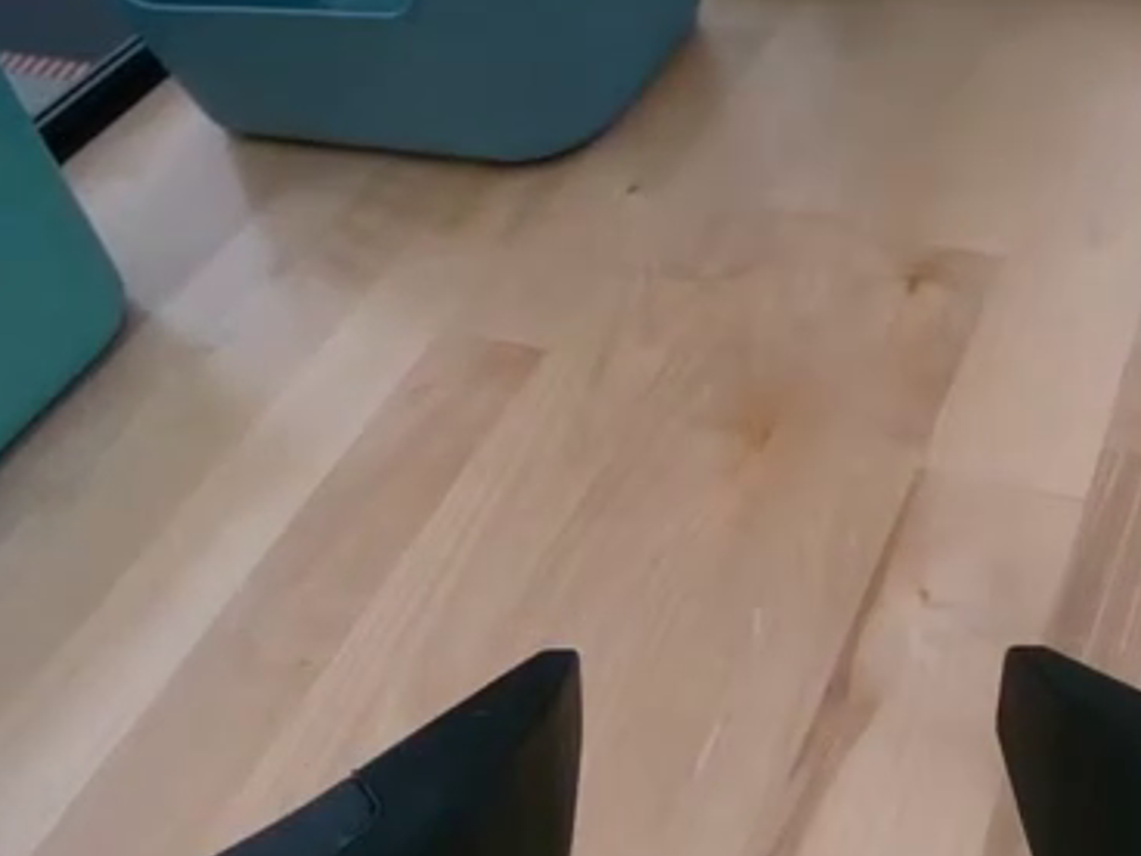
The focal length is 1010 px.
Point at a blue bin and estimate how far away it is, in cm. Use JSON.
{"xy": [482, 60], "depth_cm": 39.1}
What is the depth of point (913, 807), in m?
0.23
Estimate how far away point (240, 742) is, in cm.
28.2
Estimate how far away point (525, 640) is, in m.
0.28
